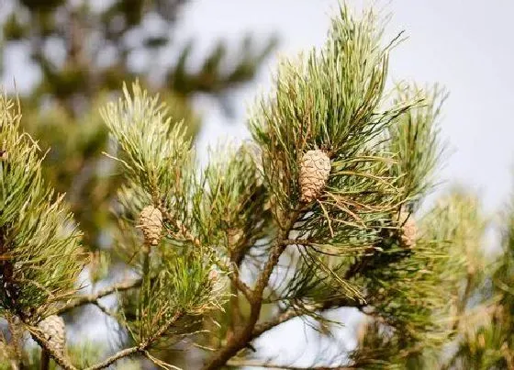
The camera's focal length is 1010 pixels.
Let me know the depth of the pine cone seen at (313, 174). ~80.7 cm.
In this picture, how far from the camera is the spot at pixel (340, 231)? ~85.6 cm.
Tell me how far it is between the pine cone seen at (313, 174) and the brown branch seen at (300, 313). ~16.1 cm.
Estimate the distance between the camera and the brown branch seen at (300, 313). ~91.1 cm.
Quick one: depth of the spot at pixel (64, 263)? ~80.9 cm.
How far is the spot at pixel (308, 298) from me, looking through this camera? ~91.4 cm.
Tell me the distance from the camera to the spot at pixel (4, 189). ~75.5 cm.
